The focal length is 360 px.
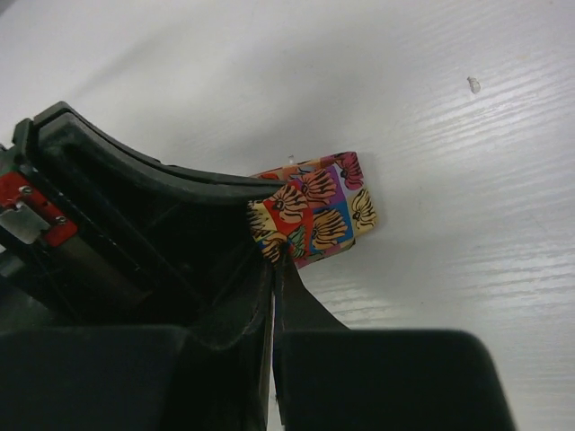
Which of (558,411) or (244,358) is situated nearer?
(244,358)

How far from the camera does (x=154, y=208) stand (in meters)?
0.104

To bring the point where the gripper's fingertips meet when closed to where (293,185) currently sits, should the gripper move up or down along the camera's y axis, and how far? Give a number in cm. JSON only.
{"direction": "up", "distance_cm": 3.2}

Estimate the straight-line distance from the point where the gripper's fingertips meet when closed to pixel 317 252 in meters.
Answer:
0.018

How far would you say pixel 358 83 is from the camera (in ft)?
0.560

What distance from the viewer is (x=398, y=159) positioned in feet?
0.550

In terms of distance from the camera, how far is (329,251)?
0.154 m

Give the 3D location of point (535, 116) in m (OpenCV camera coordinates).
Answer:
(0.100, -0.042, 0.143)

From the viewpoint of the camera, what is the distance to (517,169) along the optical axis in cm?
14.8

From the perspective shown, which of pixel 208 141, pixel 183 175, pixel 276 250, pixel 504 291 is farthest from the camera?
pixel 208 141

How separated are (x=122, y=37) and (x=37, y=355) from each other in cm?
24.9

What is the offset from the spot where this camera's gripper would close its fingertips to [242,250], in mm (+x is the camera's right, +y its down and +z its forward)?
(-12, -7, -18)

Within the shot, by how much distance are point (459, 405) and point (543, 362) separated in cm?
16.4

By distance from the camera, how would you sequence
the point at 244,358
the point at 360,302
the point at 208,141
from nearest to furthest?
the point at 244,358 → the point at 360,302 → the point at 208,141

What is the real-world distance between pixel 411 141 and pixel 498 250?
6.1cm

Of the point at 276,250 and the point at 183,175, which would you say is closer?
the point at 183,175

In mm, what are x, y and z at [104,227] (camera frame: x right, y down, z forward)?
(-47, 2, 90)

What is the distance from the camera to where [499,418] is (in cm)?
2.9

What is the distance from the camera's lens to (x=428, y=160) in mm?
162

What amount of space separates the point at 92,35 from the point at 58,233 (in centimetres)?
21.5

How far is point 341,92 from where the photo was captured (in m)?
0.174

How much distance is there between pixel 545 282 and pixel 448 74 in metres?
0.099

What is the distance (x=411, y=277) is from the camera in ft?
0.564

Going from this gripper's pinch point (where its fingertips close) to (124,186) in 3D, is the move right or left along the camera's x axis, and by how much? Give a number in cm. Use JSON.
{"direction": "left", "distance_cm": 4.0}

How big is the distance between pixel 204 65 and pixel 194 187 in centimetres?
12.3

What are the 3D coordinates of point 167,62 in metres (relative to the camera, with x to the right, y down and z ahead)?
(-0.074, -0.095, 0.216)

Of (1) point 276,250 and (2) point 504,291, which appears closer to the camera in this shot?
(1) point 276,250
